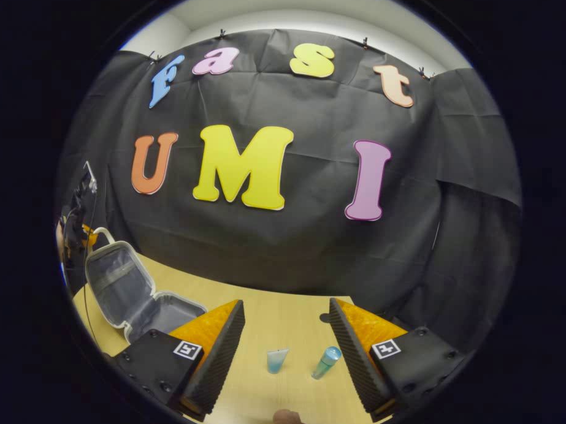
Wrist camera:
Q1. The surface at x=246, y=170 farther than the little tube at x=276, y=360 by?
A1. Roughly 35.2 centimeters.

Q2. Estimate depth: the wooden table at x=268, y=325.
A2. Roughly 54.8 centimeters.

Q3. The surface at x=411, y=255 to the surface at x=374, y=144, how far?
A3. Roughly 53.4 centimeters.

